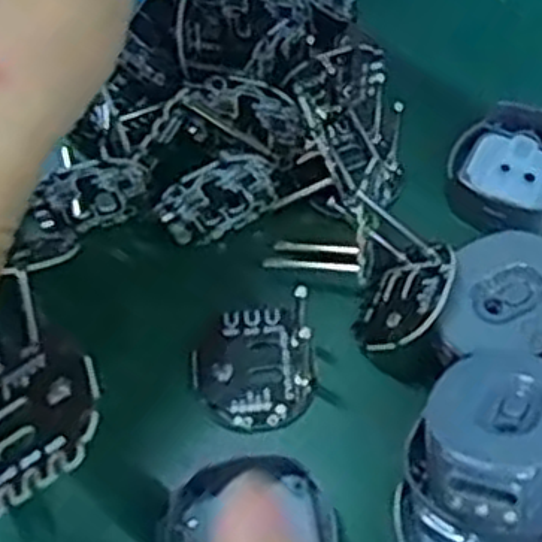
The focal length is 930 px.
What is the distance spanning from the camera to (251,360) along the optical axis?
179 mm

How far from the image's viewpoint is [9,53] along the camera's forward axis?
11.7 cm

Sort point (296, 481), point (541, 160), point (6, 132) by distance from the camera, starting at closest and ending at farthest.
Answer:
point (6, 132) → point (296, 481) → point (541, 160)

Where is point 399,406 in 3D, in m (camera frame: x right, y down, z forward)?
(0.024, 0.025, 0.173)

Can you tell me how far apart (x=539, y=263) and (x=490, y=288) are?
0.034 ft

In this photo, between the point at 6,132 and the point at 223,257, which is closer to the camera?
the point at 6,132

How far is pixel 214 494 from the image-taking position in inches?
6.40

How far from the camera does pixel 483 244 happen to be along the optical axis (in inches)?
6.81

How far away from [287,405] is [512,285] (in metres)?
0.05

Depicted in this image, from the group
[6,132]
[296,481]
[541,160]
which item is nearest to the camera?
[6,132]

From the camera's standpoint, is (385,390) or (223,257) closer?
(385,390)

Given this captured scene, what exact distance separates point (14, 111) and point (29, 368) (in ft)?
0.12

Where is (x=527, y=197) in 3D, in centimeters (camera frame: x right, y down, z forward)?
(5.2, -1.5, 18.7)

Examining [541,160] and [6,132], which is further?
[541,160]

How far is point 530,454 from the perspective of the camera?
130 millimetres

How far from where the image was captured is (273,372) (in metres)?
0.18

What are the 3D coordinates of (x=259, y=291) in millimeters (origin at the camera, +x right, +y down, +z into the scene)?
(-2, 4, 196)

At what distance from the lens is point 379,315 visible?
0.581 feet

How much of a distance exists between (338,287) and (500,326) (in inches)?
1.43

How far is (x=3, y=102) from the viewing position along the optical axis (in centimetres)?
11.8

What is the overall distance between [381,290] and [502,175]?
36mm

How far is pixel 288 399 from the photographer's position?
0.17 meters
